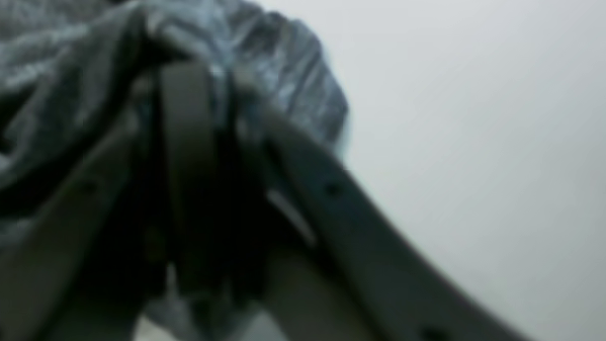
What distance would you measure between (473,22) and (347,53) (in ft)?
0.135

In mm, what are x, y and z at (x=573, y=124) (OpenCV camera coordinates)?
(82, -14, 185)

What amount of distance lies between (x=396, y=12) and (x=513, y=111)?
0.157ft

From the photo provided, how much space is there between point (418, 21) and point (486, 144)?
4.4 cm

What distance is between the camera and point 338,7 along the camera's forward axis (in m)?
0.184

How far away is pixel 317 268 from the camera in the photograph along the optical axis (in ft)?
0.249

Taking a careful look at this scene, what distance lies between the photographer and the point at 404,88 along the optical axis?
0.600ft

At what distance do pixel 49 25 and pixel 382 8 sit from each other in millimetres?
107

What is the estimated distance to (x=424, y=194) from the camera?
17.9 cm

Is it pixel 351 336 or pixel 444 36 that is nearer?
pixel 351 336

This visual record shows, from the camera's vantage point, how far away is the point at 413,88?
183mm

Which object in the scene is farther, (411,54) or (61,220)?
(411,54)

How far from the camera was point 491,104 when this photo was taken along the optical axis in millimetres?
184

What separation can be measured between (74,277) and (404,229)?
0.128 meters

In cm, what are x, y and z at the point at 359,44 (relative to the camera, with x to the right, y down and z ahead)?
(1.8, -4.1, 18.4)

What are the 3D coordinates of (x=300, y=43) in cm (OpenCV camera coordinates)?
(-0.1, -3.9, 16.8)

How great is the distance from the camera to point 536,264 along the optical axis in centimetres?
17.9

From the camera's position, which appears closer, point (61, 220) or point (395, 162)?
point (61, 220)

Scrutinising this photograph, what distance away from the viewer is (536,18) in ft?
0.617

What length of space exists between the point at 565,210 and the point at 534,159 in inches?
0.69

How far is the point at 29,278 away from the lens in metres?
0.062
